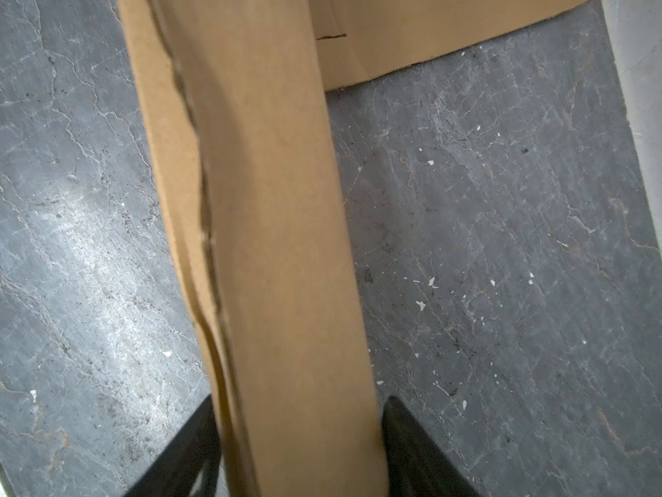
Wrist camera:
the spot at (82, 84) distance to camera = 19.1 cm
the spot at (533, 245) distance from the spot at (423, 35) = 24.1 cm
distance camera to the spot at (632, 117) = 39.3 cm
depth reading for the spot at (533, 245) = 33.6 cm
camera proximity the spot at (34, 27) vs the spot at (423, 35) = the spot at (34, 27)
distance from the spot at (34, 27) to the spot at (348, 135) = 24.9 cm
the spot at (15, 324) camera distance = 17.7 cm
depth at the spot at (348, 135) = 26.2 cm
